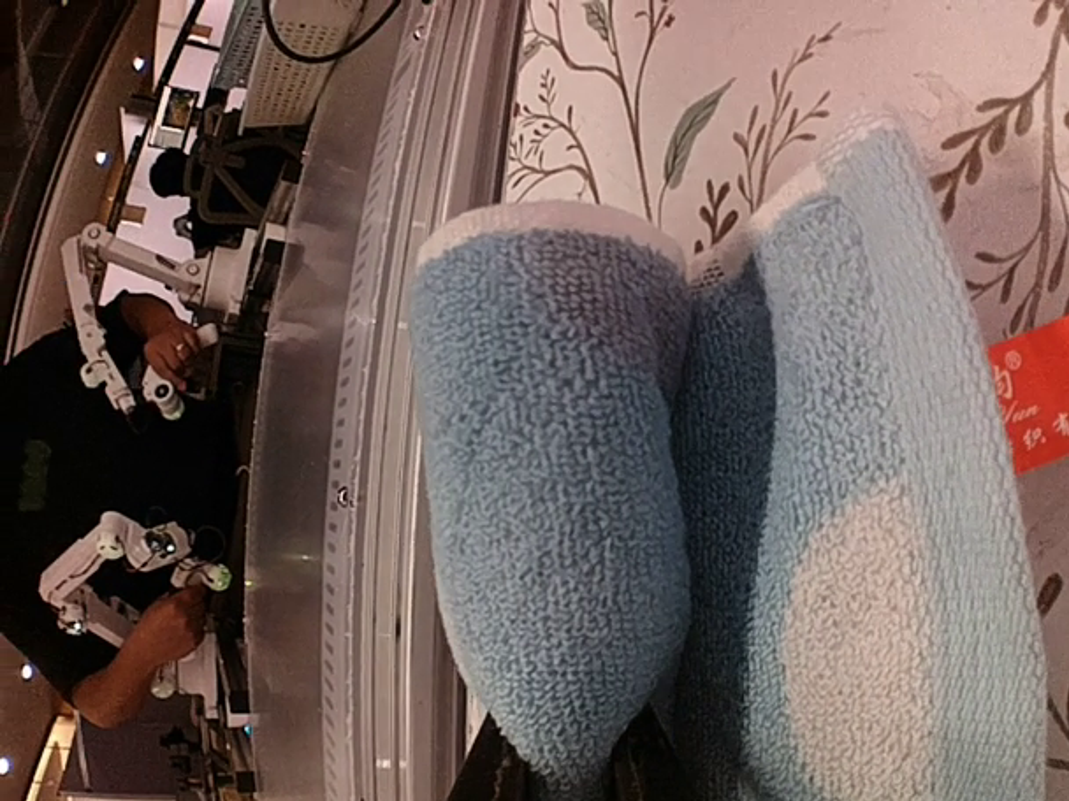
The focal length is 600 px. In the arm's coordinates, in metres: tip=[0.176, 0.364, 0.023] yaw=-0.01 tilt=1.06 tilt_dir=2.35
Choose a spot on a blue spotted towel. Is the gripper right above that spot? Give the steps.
Blue spotted towel: pixel (814, 429)
Spot straight below the gripper: (667, 699)
Gap right in the image ≈ 0.044 m
Gap up in the image ≈ 0.044 m
Image right, in the arm's axes = (cos(yaw), sin(yaw)) = (cos(-0.01), sin(-0.01)) = (1.000, -0.010)
Image up, in the arm's axes = (-sin(yaw), cos(yaw)) = (0.010, 1.000)
Move = gap right * image right + gap up * image up = 0.044 * (1.000, -0.010) + 0.044 * (0.010, 1.000) = (0.044, 0.044) m
New position = tip + move = (0.176, 0.364) + (0.044, 0.044) = (0.220, 0.408) m
Length of the move = sqrt(0.044^2 + 0.044^2) = 0.062 m
Lined up (within 0.02 m)? 0.062 >= 0.02, so no
